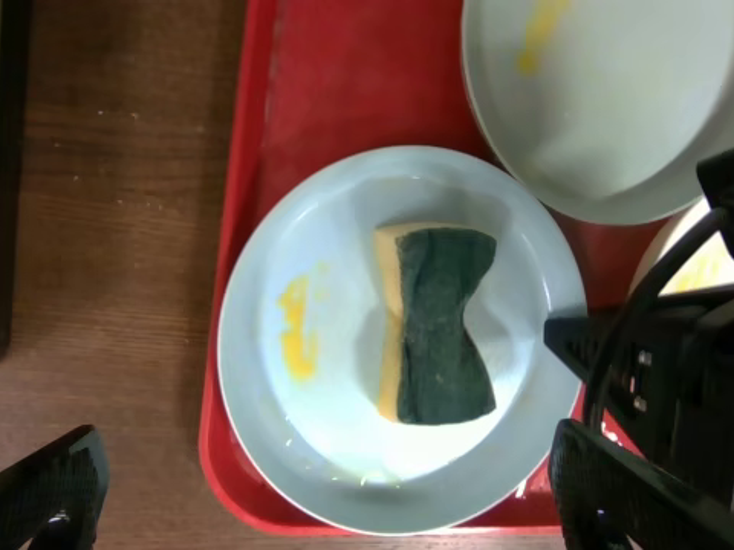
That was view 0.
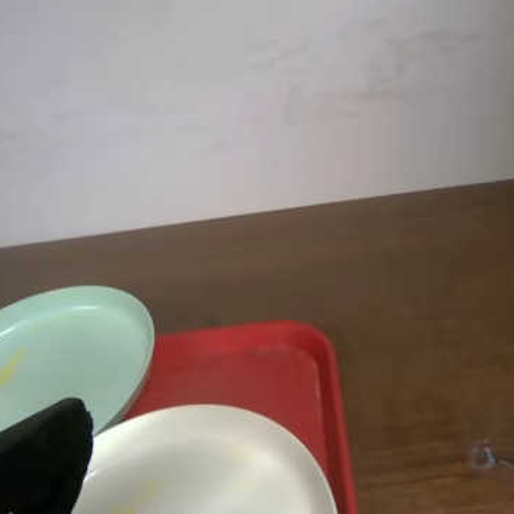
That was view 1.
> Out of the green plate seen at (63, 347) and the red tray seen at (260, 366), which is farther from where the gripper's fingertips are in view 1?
green plate
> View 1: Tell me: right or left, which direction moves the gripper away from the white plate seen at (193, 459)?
right
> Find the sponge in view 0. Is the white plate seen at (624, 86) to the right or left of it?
right
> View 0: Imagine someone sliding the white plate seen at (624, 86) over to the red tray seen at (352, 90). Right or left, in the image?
left
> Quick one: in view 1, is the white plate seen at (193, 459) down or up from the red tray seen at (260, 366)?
down
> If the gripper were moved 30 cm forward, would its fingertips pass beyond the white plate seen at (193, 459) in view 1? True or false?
True
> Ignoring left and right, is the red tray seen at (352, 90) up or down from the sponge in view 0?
up
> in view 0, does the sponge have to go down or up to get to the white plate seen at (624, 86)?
up
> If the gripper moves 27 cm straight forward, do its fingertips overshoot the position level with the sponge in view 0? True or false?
True
